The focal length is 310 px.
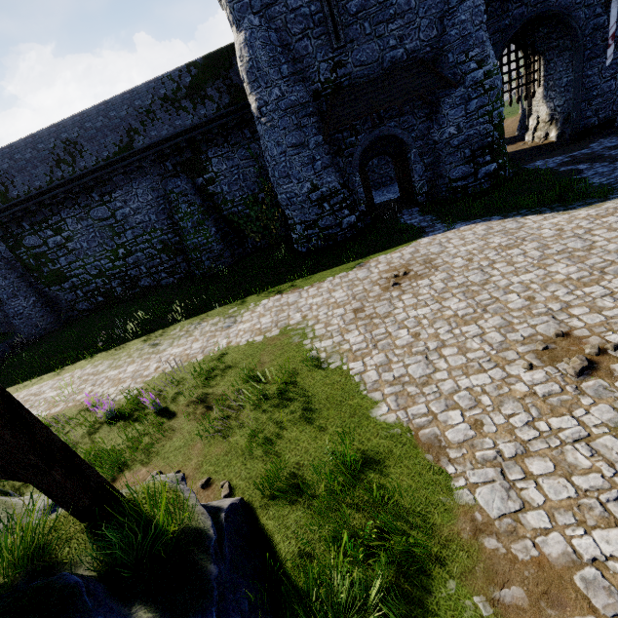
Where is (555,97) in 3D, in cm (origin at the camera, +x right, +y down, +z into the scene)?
(1555, -1332, 1967)

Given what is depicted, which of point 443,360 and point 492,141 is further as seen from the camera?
point 492,141

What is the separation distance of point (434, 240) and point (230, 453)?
10.3 meters

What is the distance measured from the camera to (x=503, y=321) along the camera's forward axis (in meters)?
7.07

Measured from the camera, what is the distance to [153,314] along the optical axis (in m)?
16.2

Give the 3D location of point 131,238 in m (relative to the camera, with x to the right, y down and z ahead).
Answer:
(-11.52, -4.58, 20.25)

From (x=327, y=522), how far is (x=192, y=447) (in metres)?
3.74

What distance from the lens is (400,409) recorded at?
237 inches

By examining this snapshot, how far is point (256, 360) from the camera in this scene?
30.1 ft

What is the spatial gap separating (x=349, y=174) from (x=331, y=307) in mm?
9367

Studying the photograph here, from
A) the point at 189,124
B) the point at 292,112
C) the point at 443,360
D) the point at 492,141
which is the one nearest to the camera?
the point at 443,360

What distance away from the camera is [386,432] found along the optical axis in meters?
5.72

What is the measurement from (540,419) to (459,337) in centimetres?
243

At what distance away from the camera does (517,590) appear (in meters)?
3.49

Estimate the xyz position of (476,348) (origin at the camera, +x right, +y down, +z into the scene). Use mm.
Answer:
(3584, 845, 6672)

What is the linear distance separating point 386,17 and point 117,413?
1856 cm

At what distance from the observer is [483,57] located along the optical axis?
14110 mm

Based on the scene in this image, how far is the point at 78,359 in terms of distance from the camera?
49.2 ft

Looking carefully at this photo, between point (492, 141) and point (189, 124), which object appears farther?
point (189, 124)

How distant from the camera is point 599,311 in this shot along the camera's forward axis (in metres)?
6.38

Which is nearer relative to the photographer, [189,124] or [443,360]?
[443,360]

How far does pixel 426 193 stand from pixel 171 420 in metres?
16.1

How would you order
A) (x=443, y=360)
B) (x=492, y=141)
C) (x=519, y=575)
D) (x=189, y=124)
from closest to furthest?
1. (x=519, y=575)
2. (x=443, y=360)
3. (x=492, y=141)
4. (x=189, y=124)
